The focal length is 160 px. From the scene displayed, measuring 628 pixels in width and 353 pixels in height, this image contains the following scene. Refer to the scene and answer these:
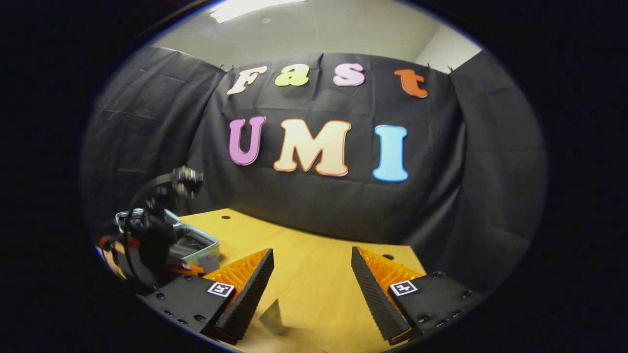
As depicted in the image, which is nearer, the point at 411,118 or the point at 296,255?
the point at 296,255

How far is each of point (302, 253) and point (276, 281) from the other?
0.209 meters

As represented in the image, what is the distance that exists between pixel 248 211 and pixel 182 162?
2.344 feet

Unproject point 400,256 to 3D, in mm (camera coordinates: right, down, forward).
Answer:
(395, 394, 569)

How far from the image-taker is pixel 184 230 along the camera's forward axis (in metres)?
0.421

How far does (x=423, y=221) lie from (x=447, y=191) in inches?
9.55

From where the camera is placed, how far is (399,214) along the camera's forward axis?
2.332 ft

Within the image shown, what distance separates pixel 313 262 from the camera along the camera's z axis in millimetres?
518

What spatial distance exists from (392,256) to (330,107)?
0.923m

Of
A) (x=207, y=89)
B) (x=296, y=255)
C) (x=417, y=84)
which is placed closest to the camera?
(x=296, y=255)

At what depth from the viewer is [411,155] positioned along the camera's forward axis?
703mm

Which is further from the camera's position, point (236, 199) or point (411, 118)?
point (236, 199)

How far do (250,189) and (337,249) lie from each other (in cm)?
61.2

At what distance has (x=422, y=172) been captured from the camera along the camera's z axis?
68.7 centimetres

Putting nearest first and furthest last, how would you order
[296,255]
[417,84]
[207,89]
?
1. [296,255]
2. [417,84]
3. [207,89]

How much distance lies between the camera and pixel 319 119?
2.637 ft

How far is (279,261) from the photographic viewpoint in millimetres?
494

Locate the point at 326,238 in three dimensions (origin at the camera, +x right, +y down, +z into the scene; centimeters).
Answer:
(5.8, 33.2, 74.8)

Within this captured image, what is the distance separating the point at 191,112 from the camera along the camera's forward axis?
84.8 centimetres

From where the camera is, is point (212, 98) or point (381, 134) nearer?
point (381, 134)

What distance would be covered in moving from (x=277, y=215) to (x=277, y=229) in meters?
0.101

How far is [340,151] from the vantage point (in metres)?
0.781

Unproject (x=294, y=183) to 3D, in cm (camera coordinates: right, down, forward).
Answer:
(-10.5, 1.8, 82.5)
